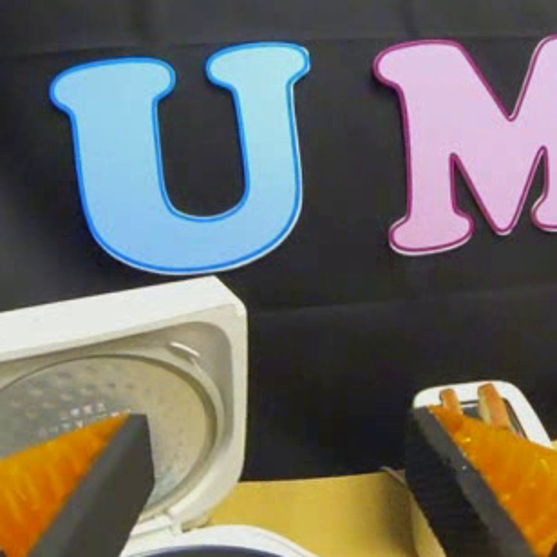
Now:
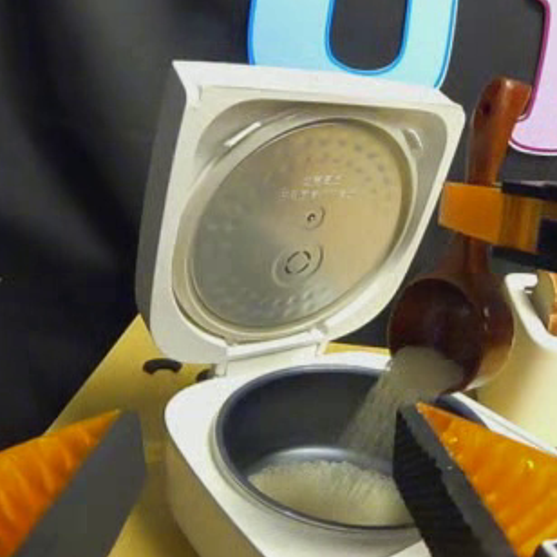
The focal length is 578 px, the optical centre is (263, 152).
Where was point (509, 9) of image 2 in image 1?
[356, 106]
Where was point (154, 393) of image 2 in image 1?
out of view
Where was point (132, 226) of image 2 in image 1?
hidden
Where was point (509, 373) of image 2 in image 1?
hidden
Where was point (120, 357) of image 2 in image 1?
hidden
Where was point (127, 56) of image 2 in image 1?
out of view
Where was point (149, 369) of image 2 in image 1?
hidden
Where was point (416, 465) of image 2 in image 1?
on the gripper
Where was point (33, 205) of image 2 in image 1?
out of view
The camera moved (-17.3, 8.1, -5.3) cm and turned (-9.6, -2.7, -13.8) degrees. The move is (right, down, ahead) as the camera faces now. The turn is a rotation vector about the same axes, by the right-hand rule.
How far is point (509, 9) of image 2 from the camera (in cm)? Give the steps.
Match in image 1: (356, 106)
Lens distortion: too large to triangulate
Estimated depth ≈ 74.8 cm
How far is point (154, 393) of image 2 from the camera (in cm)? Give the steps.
Match in image 1: out of view, so can't triangulate
Estimated depth ≈ 60.1 cm
